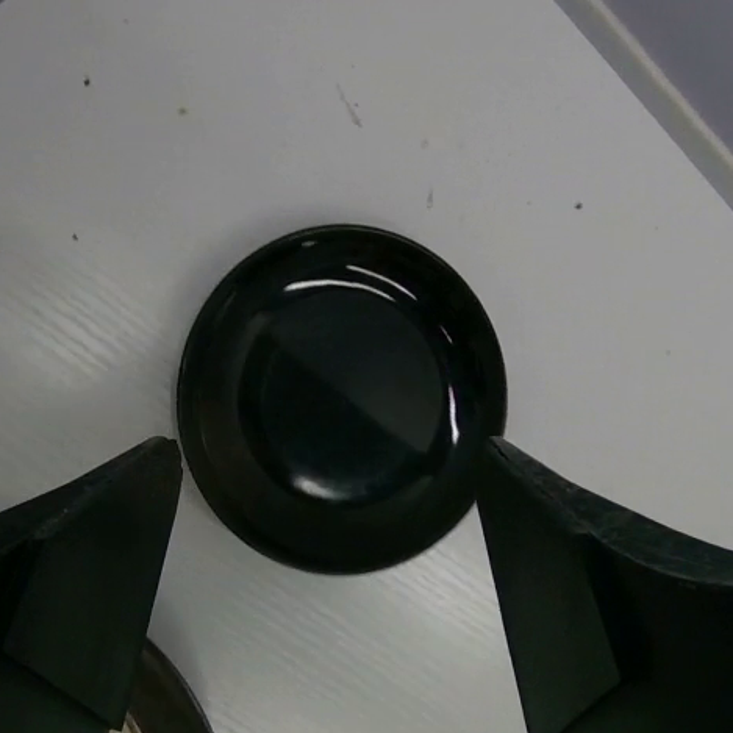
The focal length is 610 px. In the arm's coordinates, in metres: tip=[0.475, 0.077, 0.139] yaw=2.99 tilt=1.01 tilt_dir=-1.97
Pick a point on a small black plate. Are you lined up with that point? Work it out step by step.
Small black plate: at (343, 391)
Where the gripper would land, going straight down: (244, 443)
Gap right in the image ≈ 0.041 m
Gap up in the image ≈ 0.020 m
Image right, in the arm's axes = (cos(yaw), sin(yaw)) = (cos(2.99), sin(2.99)) = (-0.989, 0.151)
Image up, in the arm's axes = (-sin(yaw), cos(yaw)) = (-0.151, -0.989)
Move = gap right × image right + gap up × image up = 0.041 × (-0.989, 0.151) + 0.020 × (-0.151, -0.989) = (-0.044, -0.014) m
New position = tip + move = (0.475, 0.077) + (-0.044, -0.014) = (0.431, 0.063) m
Distance to move = √((-0.044)² + (-0.014)²) = 0.046 m
Lined up (within 0.02 m)? 0.046 ≥ 0.02, so no
